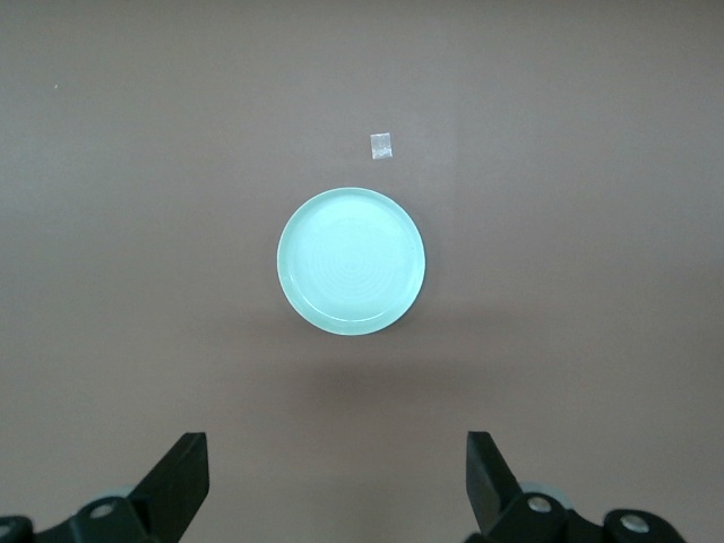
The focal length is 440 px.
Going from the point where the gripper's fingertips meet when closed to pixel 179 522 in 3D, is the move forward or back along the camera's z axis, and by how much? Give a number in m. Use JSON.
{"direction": "back", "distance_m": 0.037}

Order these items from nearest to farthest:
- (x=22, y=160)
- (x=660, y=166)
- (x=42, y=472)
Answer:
(x=660, y=166) → (x=22, y=160) → (x=42, y=472)

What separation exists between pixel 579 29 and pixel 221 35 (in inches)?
16.83

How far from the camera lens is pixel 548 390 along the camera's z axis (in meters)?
0.564

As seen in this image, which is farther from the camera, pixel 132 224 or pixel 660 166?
pixel 132 224

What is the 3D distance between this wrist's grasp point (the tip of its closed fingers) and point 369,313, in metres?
0.394

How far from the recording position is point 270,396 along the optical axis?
1.930 ft

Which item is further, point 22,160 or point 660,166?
point 22,160

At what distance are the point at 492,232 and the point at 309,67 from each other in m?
0.302

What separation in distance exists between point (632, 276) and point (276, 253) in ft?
1.466

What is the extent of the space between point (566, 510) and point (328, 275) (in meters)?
0.470

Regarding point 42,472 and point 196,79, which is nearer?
point 196,79

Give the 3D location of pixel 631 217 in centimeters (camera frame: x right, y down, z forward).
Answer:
(32.4, -7.1, 53.0)

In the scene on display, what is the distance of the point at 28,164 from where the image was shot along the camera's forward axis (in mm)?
568

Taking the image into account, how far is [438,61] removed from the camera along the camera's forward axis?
521mm

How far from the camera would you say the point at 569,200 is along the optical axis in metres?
0.533

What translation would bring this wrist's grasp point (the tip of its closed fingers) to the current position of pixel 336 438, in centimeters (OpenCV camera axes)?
(-2.9, 15.6, 42.5)

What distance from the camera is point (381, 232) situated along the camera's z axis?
21.60 inches

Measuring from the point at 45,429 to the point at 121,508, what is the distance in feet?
2.178

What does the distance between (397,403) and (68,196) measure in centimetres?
51.1

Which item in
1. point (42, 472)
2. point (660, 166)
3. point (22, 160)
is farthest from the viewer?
point (42, 472)

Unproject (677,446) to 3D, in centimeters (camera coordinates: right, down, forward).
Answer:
(40.3, 22.0, 56.3)

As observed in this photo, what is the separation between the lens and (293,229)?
0.554 m

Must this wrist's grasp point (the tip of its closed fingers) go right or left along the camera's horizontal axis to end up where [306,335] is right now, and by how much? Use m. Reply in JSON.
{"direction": "left", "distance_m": 0.068}

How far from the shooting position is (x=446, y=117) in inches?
20.85

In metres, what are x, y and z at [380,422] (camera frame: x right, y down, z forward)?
(0.020, 0.194, 0.583)

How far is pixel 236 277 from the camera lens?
1.875ft
